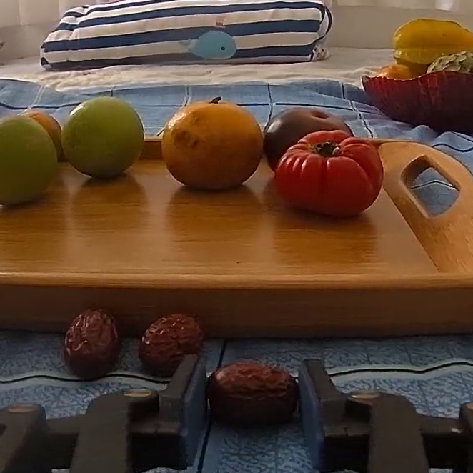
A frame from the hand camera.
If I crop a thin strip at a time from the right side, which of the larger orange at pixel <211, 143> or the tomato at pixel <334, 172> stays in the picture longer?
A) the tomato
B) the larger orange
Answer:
B) the larger orange
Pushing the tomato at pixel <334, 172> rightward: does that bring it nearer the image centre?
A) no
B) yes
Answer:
A) no
